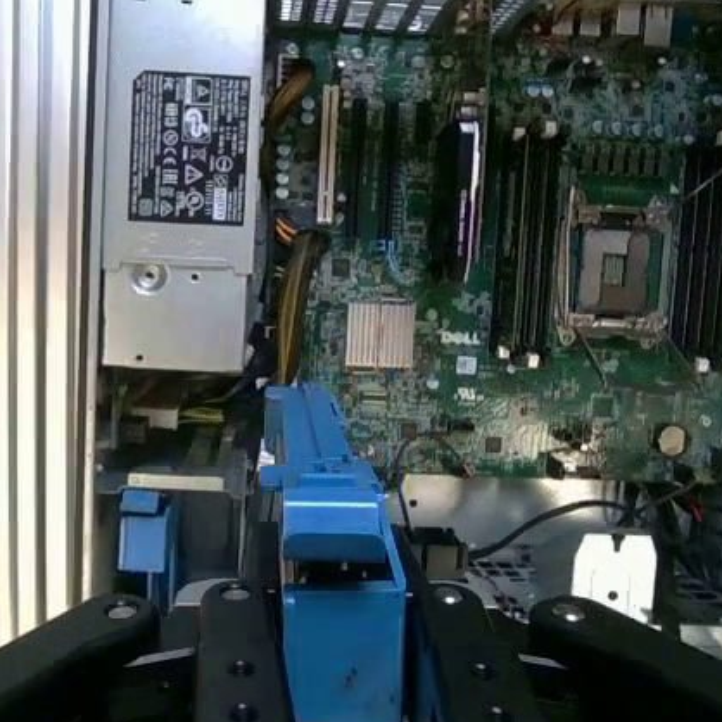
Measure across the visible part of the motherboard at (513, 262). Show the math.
True span: about 29.2 cm
Edge pixels: (511, 475), (517, 36)
Apparent span = sqrt((517 - 511)^2 + (475 - 36)^2) = 439 px
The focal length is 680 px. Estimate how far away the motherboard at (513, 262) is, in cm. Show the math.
Depth = focal length * true span / apparent span = 680 * 29.2 / 439 = 45.2 cm
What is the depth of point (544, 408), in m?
0.461
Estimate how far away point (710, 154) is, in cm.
44.7
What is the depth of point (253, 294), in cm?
32.2
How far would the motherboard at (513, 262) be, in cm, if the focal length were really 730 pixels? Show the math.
Depth = focal length * true span / apparent span = 730 * 29.2 / 439 = 48.6 cm
